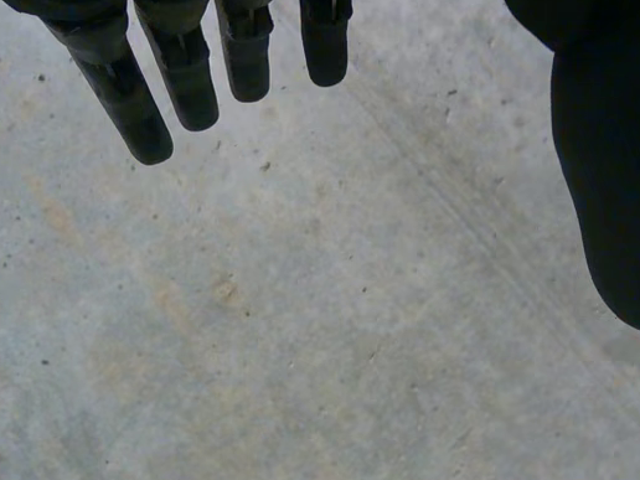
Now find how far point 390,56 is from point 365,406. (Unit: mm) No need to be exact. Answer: 381 mm.
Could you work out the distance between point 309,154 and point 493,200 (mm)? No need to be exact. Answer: 202 mm.
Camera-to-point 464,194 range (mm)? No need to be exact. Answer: 513 mm.
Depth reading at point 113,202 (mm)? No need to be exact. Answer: 544 mm.
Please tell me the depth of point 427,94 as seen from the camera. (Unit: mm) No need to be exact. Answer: 539 mm.
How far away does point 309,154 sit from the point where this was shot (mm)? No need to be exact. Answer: 536 mm.
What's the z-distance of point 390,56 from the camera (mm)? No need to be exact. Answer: 552 mm.
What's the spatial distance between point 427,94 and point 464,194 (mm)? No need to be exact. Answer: 119 mm.
